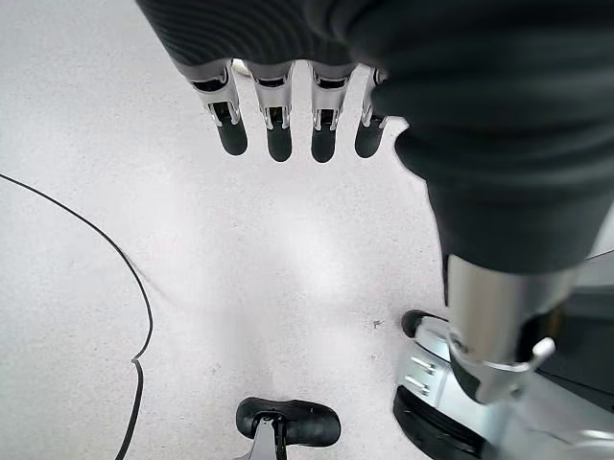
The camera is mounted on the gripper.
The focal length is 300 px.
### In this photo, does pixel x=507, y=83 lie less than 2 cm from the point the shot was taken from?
Nope

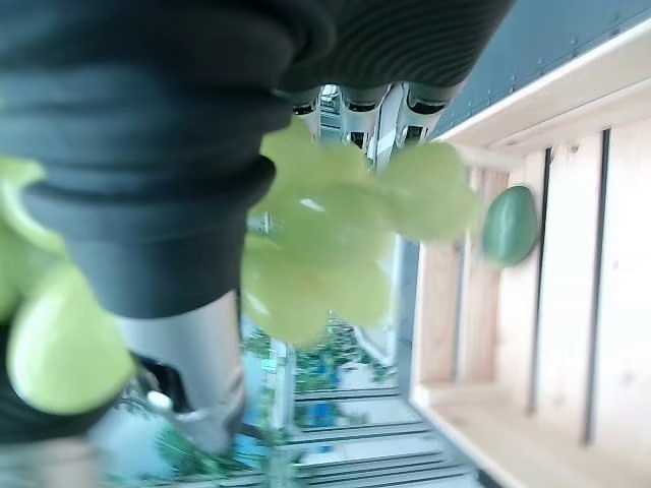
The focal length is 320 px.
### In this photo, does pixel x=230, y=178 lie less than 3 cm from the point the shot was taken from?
Nope

